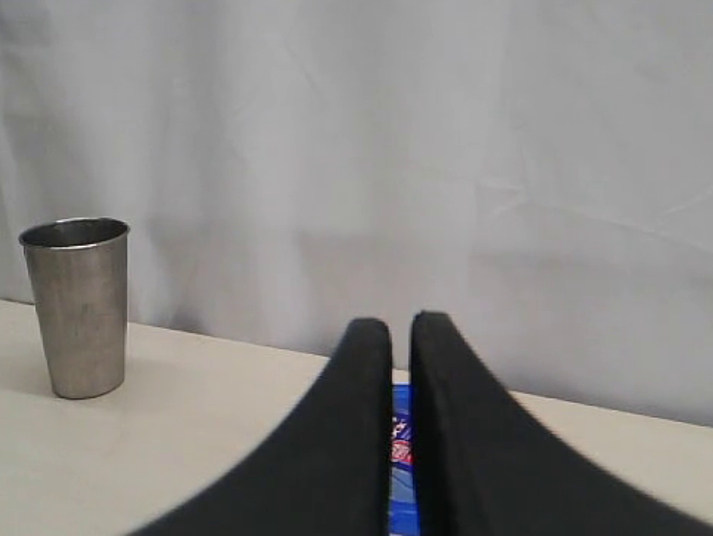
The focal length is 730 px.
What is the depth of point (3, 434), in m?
0.61
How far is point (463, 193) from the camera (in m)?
0.69
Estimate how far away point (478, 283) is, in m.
0.70
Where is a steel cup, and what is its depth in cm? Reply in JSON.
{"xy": [79, 305], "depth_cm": 64.8}
